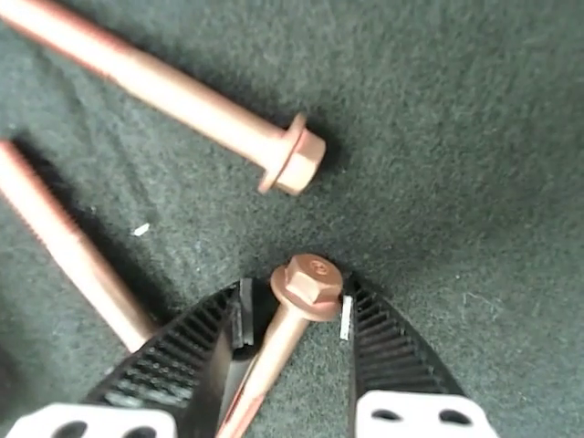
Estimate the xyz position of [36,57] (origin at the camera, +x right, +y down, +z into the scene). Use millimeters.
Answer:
(-60, -38, 101)

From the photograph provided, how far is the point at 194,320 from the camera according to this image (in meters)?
0.102

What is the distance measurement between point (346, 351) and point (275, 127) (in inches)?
3.10

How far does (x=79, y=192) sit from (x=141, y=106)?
0.101 feet

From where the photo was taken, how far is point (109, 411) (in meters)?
0.071

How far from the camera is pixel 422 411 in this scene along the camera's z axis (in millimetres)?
77

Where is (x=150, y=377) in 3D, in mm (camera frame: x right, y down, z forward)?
(-27, 33, 83)

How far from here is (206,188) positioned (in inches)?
4.54

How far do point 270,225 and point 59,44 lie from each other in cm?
6.9

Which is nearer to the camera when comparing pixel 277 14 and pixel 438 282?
pixel 277 14

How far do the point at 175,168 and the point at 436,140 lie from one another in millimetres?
70

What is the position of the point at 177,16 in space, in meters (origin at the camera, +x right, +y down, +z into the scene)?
(-0.025, -0.046, 0.098)

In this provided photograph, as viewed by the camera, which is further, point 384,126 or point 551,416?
point 551,416

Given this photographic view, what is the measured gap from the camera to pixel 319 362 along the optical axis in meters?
0.140

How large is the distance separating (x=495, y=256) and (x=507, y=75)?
2.09 inches

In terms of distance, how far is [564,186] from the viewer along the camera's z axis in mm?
117

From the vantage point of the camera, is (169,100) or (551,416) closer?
(169,100)

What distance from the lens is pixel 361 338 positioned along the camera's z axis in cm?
9.8

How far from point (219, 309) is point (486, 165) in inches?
3.24

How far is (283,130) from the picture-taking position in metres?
0.106

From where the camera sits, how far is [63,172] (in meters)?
0.113
